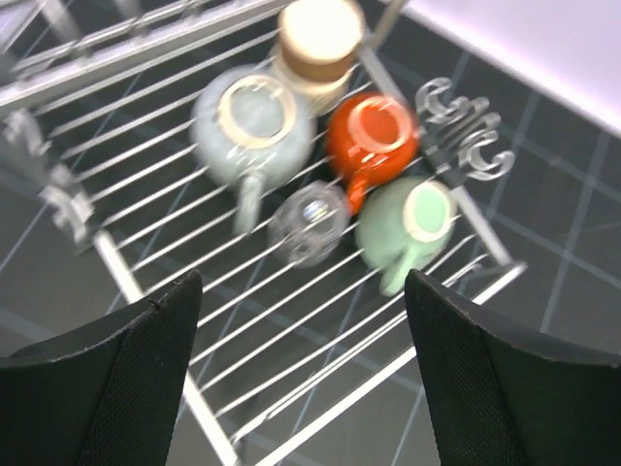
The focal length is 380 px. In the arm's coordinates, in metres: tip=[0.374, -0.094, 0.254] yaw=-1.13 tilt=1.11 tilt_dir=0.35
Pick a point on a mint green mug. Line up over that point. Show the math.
Mint green mug: pixel (404, 228)
Spot straight below the gripper: (260, 307)
Error right in the picture ≈ 0.107 m
Error up in the picture ≈ 0.059 m
Picture right, in the arm's axes = (cos(yaw), sin(yaw)) = (cos(-1.13), sin(-1.13)) = (0.427, -0.904)
Picture up, in the arm's axes = (-sin(yaw), cos(yaw)) = (0.904, 0.427)
Move = error right · picture right + error up · picture up = 0.107 · (0.427, -0.904) + 0.059 · (0.904, 0.427) = (0.099, -0.072) m
Target = tip + move = (0.374, -0.094) + (0.099, -0.072) = (0.473, -0.166) m
Distance to move = √(0.099² + (-0.072)²) = 0.122 m
Lined up before moving (within 0.02 m)? 0.122 ≥ 0.02, so no
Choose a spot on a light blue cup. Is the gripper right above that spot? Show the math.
Light blue cup: pixel (253, 130)
Spot straight below the gripper: (260, 307)
Error right in the picture ≈ -0.018 m
Error up in the picture ≈ 0.119 m
Picture right, in the arm's axes = (cos(yaw), sin(yaw)) = (cos(-1.13), sin(-1.13)) = (0.427, -0.904)
Picture up, in the arm's axes = (-sin(yaw), cos(yaw)) = (0.904, 0.427)
Move = error right · picture right + error up · picture up = -0.018 · (0.427, -0.904) + 0.119 · (0.904, 0.427) = (0.100, 0.067) m
Target = tip + move = (0.374, -0.094) + (0.100, 0.067) = (0.474, -0.027) m
Distance to move = √(0.100² + 0.067²) = 0.120 m
Lined up (within 0.02 m)? 0.120 ≥ 0.02, so no
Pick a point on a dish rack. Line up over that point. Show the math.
Dish rack: pixel (126, 189)
Spot straight below the gripper: (260, 307)
Error right in the picture ≈ -0.136 m
Error up in the picture ≈ 0.113 m
Picture right, in the arm's axes = (cos(yaw), sin(yaw)) = (cos(-1.13), sin(-1.13)) = (0.427, -0.904)
Picture up, in the arm's axes = (-sin(yaw), cos(yaw)) = (0.904, 0.427)
Move = error right · picture right + error up · picture up = -0.136 · (0.427, -0.904) + 0.113 · (0.904, 0.427) = (0.044, 0.171) m
Target = tip + move = (0.374, -0.094) + (0.044, 0.171) = (0.418, 0.077) m
Distance to move = √(0.044² + 0.171²) = 0.177 m
Lined up before moving (within 0.02 m)? 0.177 ≥ 0.02, so no
